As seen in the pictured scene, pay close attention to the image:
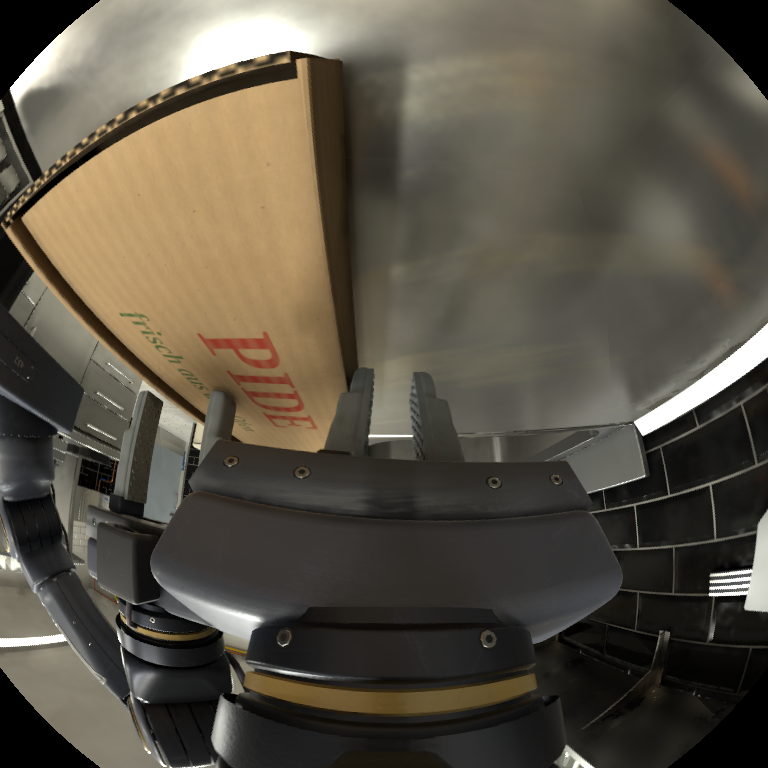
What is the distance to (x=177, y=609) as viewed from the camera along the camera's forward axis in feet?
0.273

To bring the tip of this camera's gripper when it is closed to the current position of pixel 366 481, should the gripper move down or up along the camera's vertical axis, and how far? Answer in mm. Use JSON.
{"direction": "down", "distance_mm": 23}

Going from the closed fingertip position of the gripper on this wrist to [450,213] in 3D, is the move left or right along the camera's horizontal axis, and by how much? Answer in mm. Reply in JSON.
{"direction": "right", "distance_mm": 25}

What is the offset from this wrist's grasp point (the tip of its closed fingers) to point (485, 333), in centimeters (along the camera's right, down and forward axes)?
(6.7, -3.7, 3.0)

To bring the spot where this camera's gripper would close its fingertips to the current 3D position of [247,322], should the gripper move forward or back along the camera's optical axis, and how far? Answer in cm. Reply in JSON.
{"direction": "back", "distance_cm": 6.4}

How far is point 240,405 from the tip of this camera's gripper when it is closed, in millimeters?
103

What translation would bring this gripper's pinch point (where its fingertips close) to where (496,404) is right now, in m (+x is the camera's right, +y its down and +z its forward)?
(0.124, 0.023, 0.147)

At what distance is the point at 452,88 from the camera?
6.0 cm

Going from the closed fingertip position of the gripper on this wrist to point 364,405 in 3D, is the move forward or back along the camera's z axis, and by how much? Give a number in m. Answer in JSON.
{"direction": "back", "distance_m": 0.040}

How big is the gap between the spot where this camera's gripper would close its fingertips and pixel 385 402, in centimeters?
13.8

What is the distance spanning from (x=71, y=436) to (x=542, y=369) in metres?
1.668

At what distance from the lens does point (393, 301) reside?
166 millimetres

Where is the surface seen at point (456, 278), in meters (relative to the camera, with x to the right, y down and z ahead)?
(0.040, -0.058, 0.149)

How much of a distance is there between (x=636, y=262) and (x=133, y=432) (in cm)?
33.6

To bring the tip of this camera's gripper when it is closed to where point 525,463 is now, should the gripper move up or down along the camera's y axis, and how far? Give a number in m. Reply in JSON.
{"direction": "down", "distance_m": 0.023}

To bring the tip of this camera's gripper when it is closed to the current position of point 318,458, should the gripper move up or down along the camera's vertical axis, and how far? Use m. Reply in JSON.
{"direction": "down", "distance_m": 0.019}

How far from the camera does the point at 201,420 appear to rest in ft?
0.651

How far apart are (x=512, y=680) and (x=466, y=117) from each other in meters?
0.152

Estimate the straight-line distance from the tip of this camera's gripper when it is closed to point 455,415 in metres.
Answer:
0.197

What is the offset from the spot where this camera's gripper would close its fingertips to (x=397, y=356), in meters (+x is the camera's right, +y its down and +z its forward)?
(0.006, -0.022, 0.057)
